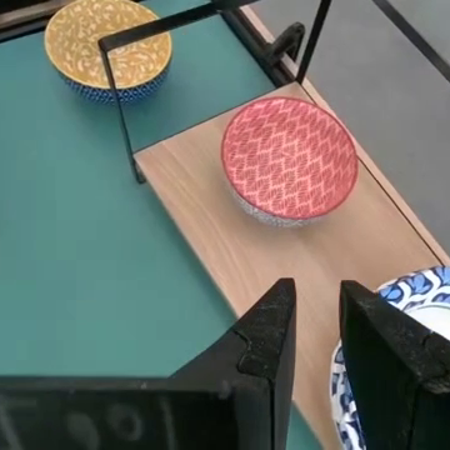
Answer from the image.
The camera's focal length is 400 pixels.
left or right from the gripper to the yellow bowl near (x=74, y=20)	left
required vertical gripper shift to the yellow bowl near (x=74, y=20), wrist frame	10.6 centimetres up
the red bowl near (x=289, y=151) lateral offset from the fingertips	0.2 centimetres left
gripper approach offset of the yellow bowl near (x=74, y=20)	33.6 centimetres
